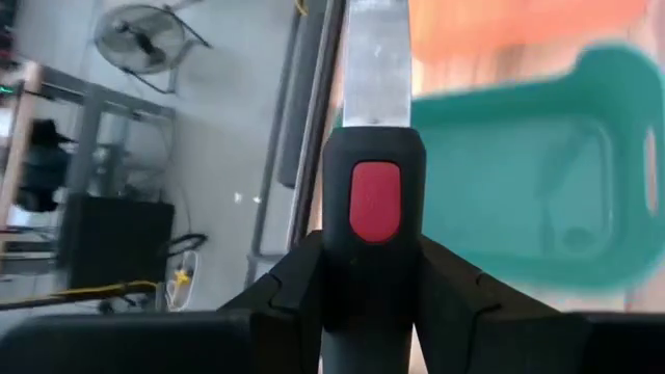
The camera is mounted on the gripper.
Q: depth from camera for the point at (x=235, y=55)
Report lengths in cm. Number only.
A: 220.5
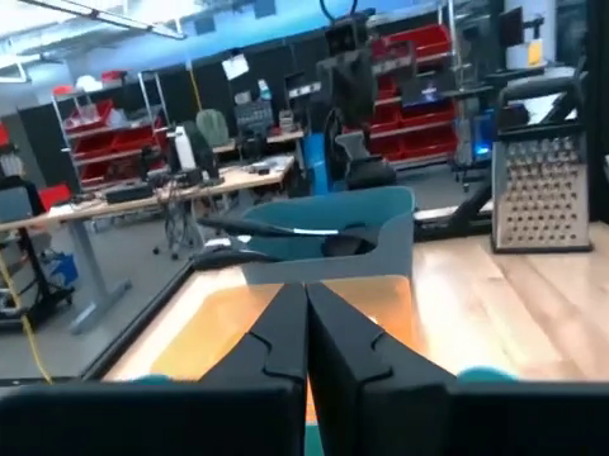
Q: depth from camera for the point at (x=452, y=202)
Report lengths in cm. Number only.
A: 324.9
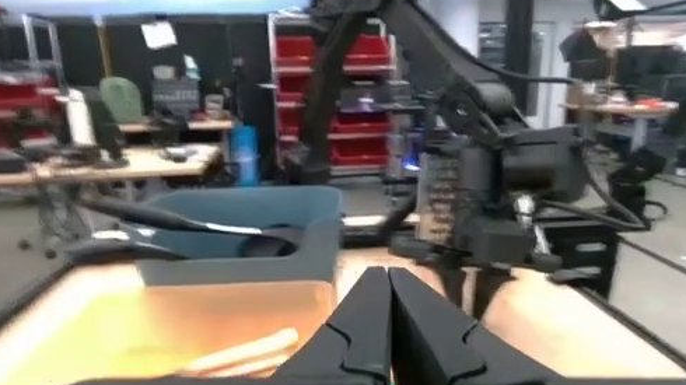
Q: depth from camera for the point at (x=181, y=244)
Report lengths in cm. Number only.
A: 59.0
